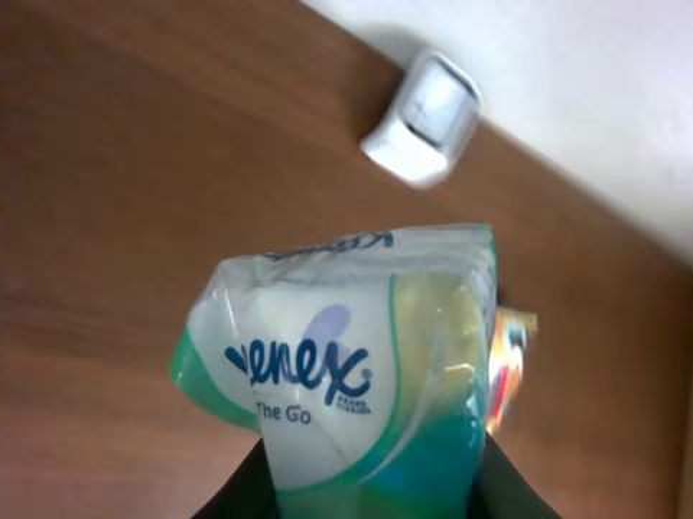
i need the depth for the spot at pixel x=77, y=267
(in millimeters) 425 millimeters
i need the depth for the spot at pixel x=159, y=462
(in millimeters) 445 millimeters
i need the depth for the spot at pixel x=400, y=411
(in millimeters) 69 millimeters
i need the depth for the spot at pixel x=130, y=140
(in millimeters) 452 millimeters
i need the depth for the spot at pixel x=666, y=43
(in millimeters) 449 millimeters
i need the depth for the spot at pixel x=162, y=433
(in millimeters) 447 millimeters
